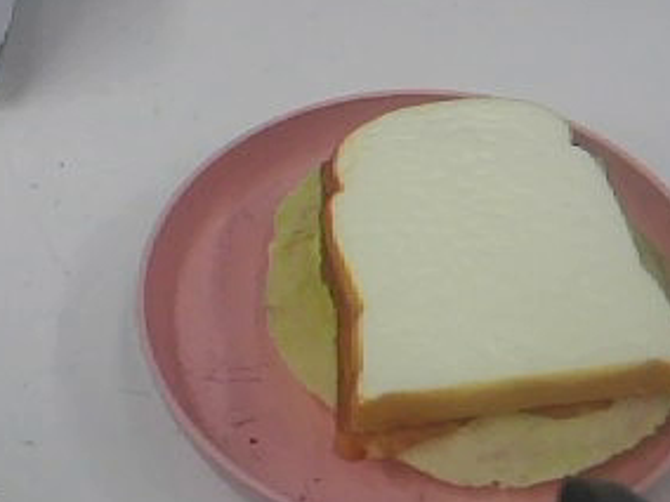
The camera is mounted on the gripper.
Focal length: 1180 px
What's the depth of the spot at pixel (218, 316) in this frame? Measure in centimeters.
44.7 centimeters

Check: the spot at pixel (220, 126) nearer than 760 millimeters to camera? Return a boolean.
True

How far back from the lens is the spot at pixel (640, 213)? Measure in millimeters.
464 millimeters

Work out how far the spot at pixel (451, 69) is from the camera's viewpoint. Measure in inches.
21.8 inches

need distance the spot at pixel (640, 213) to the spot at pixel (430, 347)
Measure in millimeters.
129 millimeters

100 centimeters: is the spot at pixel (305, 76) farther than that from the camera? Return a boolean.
False

